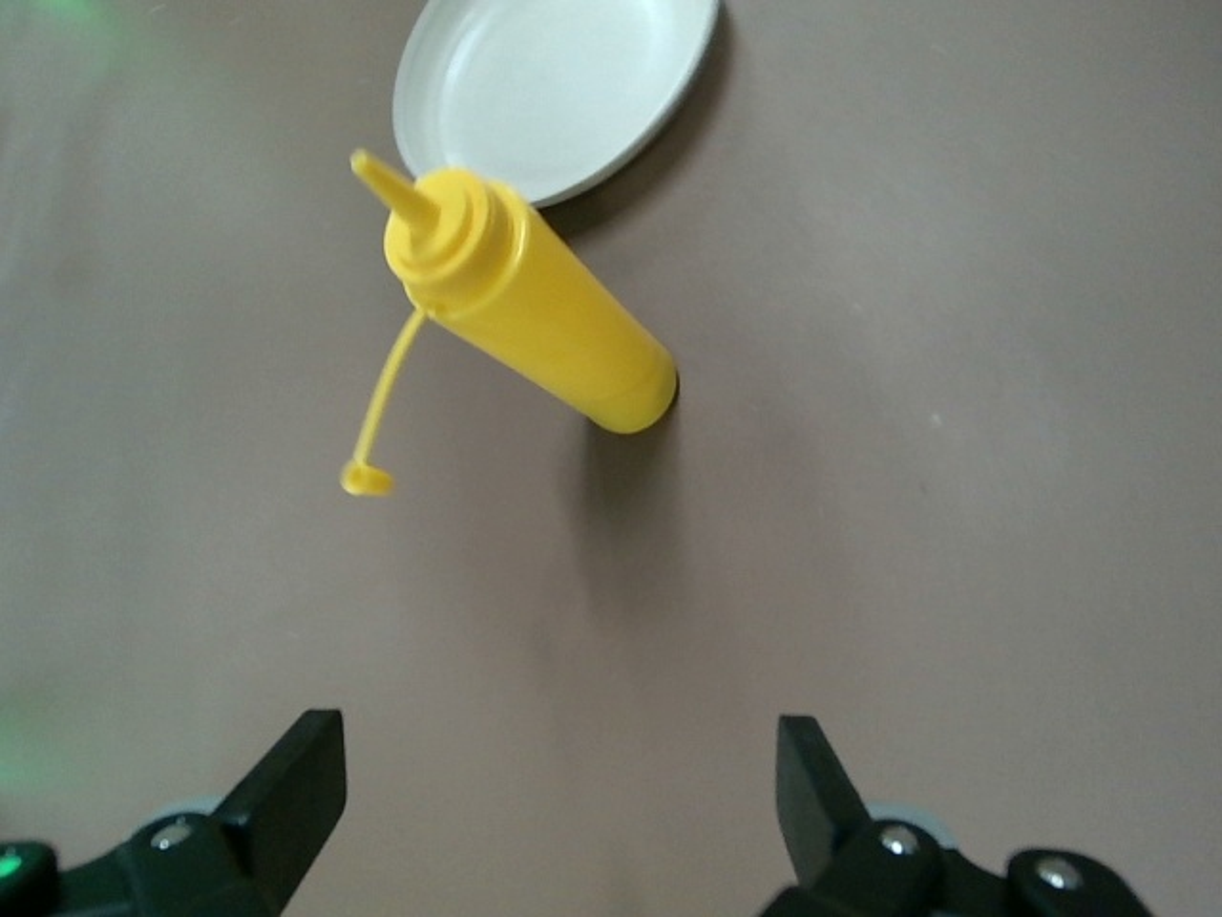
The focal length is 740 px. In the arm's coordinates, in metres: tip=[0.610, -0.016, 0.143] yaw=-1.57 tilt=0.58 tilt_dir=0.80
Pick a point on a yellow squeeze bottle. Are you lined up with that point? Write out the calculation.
Yellow squeeze bottle: at (482, 266)
Where the gripper would land: (738, 702)
Error right in the image ≈ -0.028 m
Error up in the image ≈ 0.124 m
Image right, in the arm's axes = (cos(yaw), sin(yaw)) = (cos(-1.57), sin(-1.57)) = (0.001, -1.000)
Image up, in the arm's axes = (-sin(yaw), cos(yaw)) = (1.000, 0.001)
Move = error right × image right + error up × image up = -0.028 × (0.001, -1.000) + 0.124 × (1.000, 0.001) = (0.124, 0.028) m
Target = tip + move = (0.610, -0.016) + (0.124, 0.028) = (0.734, 0.012) m
Distance to move = √(0.124² + 0.028²) = 0.127 m
Lined up (within 0.02 m)? 0.127 ≥ 0.02, so no
